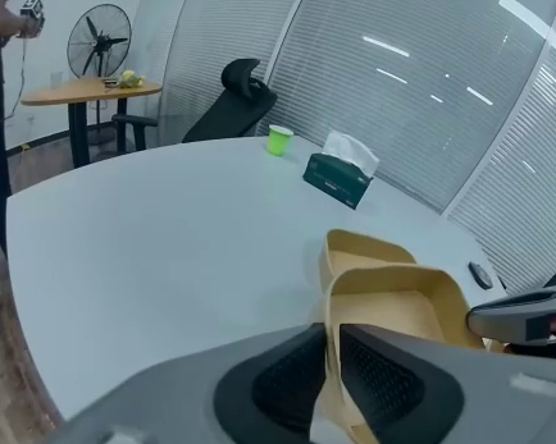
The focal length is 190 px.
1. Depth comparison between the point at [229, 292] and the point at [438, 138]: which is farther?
the point at [438, 138]
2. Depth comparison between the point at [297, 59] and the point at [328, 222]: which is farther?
the point at [297, 59]
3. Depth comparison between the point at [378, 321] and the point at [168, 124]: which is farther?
the point at [168, 124]
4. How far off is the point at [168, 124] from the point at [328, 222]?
~1740 millimetres
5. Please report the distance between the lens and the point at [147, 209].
~268 millimetres
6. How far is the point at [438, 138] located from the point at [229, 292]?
~898 millimetres
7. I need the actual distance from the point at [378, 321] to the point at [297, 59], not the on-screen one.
~1093 millimetres
